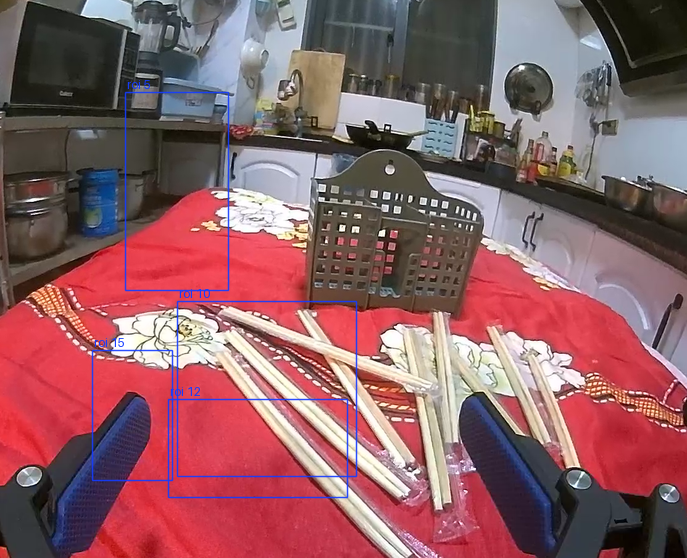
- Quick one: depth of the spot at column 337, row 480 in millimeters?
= 167
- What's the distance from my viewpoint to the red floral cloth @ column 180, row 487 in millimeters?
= 141
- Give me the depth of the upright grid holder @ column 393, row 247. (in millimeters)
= 376
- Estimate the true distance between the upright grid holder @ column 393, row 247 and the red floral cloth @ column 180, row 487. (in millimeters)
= 293
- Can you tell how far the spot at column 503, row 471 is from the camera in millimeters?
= 79
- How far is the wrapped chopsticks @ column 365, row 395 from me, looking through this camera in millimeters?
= 239
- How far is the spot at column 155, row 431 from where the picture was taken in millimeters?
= 172
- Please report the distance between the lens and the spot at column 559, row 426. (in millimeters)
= 227
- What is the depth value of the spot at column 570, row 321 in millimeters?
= 426
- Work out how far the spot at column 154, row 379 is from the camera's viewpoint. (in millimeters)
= 216
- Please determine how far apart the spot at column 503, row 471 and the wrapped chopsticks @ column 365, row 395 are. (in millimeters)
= 164
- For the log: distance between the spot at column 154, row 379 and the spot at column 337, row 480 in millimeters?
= 133
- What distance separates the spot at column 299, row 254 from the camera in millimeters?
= 518
